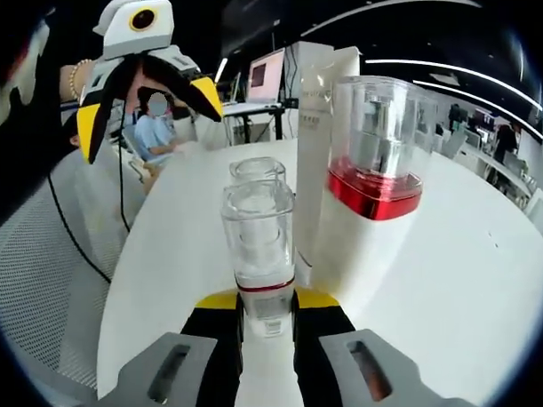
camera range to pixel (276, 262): 3.0 inches
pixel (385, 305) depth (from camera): 5.3 inches
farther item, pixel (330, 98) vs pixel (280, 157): pixel (280, 157)
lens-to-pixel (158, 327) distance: 4.9 inches
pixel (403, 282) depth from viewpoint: 6.0 inches
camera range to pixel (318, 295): 3.5 inches
